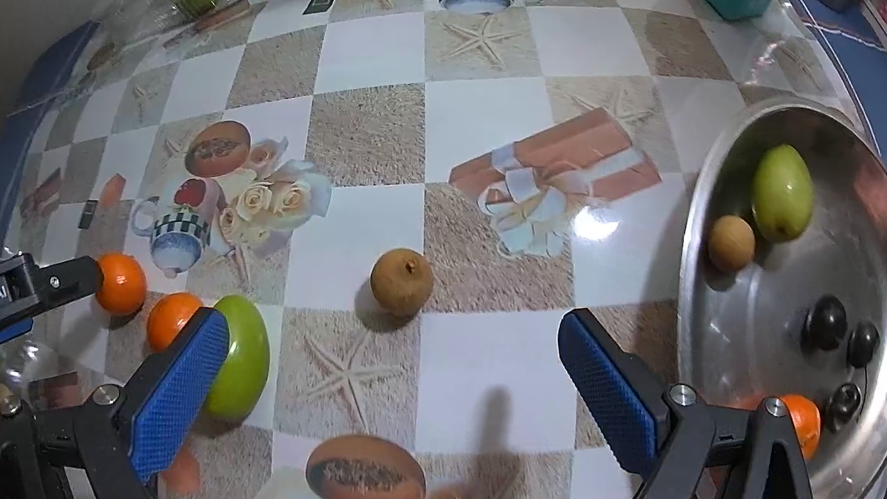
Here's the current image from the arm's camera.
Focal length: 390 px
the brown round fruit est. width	1 inch
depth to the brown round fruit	6 inches
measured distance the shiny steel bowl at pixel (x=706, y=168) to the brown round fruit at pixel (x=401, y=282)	5 inches
